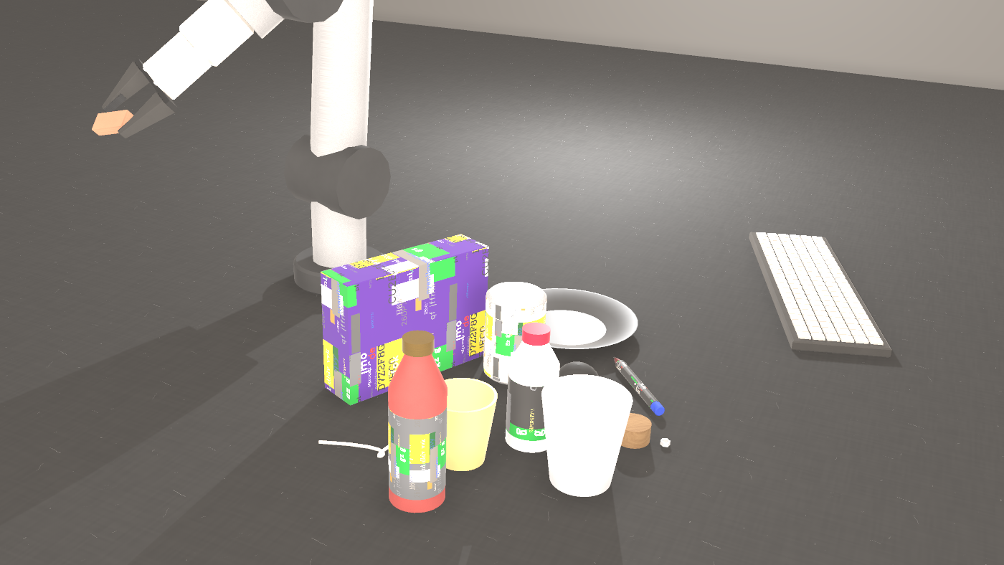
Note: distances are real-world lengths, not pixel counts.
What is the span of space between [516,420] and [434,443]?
14.4 cm

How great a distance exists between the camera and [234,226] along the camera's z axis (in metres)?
1.665

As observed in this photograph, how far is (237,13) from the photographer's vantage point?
109.6cm

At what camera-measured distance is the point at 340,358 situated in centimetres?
112.4

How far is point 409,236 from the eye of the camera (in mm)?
1657

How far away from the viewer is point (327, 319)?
1.125 m

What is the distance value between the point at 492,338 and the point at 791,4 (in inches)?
97.99

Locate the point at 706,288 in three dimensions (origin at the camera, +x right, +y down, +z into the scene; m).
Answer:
(0.315, 0.009, 1.498)

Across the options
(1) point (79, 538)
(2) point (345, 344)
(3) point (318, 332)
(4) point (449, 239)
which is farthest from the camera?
(3) point (318, 332)

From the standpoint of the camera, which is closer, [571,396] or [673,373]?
[571,396]

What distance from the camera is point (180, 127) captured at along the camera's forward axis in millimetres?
2258

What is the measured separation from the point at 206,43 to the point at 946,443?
95.2cm

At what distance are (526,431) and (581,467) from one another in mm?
100

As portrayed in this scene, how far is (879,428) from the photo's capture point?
3.720 feet

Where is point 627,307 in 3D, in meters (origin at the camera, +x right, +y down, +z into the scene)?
(0.177, 0.035, 1.374)

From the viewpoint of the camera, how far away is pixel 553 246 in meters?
1.640

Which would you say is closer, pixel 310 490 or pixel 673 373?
pixel 310 490
